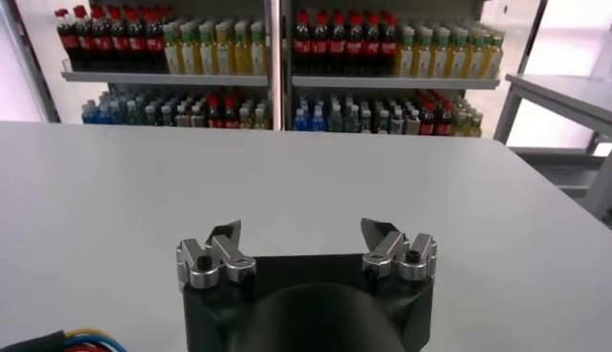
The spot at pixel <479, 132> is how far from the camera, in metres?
1.424 metres.
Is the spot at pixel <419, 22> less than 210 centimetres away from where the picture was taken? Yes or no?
Yes.
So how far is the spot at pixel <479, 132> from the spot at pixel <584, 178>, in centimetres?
118.2 centimetres.
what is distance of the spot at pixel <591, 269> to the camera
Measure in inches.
12.9 inches.
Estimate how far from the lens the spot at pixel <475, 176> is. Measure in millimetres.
491 millimetres.
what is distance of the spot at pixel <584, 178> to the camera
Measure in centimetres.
201.9 centimetres.
